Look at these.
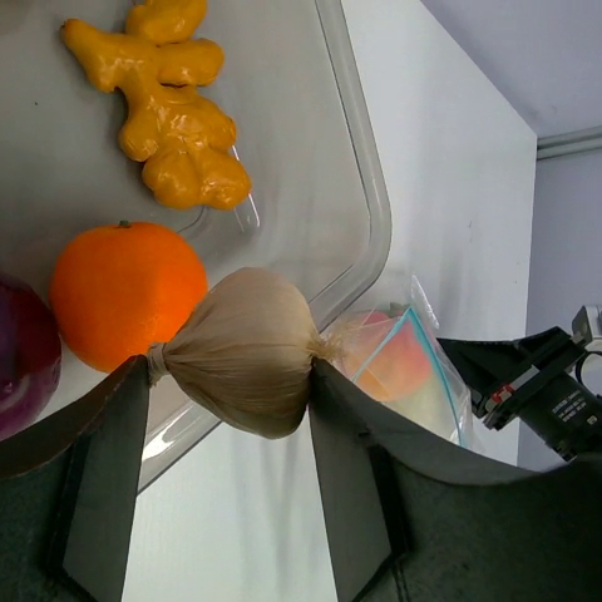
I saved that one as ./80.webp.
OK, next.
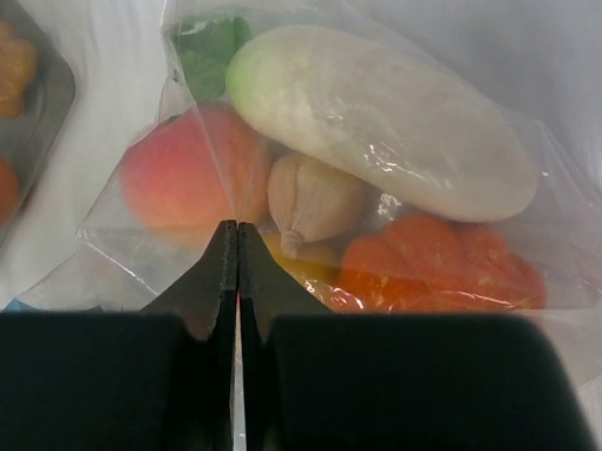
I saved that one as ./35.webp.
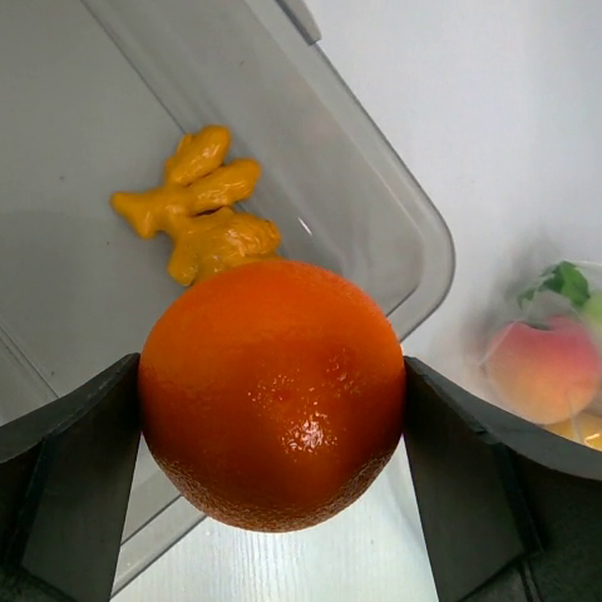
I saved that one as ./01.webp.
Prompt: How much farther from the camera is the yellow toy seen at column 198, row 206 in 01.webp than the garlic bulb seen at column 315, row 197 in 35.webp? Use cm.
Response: 12.9 cm

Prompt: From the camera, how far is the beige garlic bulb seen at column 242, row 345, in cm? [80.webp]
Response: 13.0 cm

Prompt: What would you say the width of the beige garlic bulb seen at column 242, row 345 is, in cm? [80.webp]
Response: 3.8 cm

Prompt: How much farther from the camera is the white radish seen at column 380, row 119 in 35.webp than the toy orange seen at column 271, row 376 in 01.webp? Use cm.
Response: 7.2 cm

